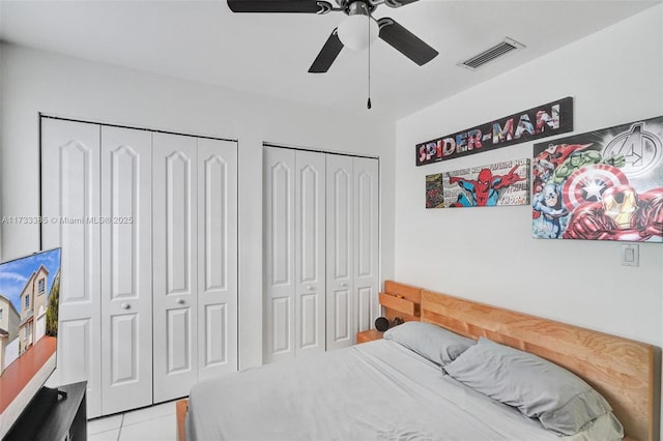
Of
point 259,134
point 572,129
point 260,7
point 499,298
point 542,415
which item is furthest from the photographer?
point 259,134

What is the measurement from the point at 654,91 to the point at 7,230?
389cm

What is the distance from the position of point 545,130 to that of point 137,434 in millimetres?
3479

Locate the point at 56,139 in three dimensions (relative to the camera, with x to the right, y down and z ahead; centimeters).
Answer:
(-193, -57, 221)

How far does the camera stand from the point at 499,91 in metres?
2.43

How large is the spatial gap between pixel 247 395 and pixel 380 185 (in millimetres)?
2408

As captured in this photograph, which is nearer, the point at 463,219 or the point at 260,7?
the point at 260,7

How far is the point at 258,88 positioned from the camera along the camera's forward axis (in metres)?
2.74

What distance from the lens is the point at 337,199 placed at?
328 cm

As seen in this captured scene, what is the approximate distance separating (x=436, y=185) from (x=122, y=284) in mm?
2766

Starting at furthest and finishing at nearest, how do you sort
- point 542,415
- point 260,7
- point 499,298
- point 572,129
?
point 499,298 → point 572,129 → point 542,415 → point 260,7

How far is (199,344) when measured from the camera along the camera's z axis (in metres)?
2.66

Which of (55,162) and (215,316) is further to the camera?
(215,316)

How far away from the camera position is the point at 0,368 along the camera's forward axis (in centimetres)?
112

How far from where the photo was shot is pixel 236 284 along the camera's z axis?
2797 mm

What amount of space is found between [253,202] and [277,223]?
1.03ft

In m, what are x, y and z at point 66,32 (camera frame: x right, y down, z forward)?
(-1.63, -1.15, 1.94)

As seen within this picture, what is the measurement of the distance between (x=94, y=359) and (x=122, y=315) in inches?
13.6

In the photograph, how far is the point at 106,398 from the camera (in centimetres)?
235

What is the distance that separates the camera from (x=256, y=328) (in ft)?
9.36

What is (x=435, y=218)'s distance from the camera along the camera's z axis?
3.01 m

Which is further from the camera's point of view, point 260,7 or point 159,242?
point 159,242

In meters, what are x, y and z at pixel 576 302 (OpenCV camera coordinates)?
(1.52, 0.51, 1.96)
